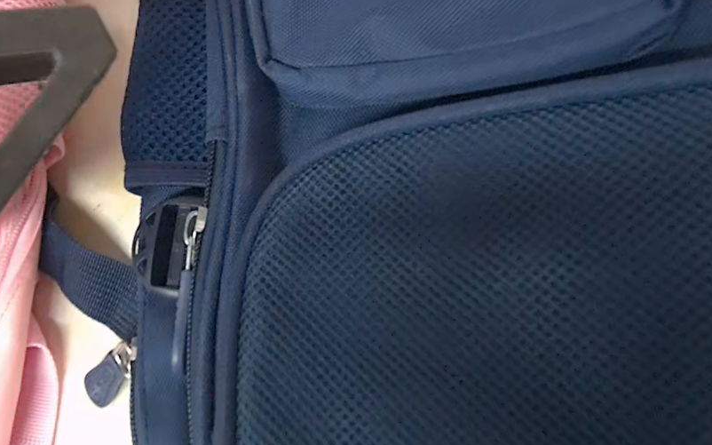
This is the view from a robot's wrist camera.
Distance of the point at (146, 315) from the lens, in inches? The depth is 7.7 inches.
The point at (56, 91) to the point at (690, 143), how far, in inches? Best guess: 5.8 inches.
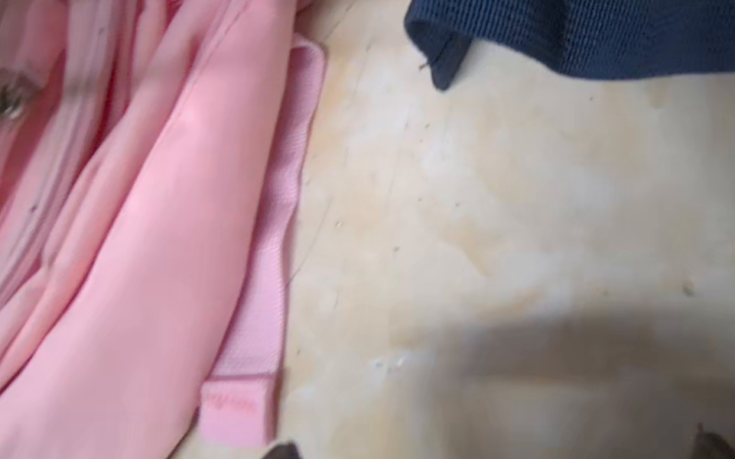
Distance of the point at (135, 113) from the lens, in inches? The depth is 6.5 inches.
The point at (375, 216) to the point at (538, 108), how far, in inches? Best guess: 2.2 inches.
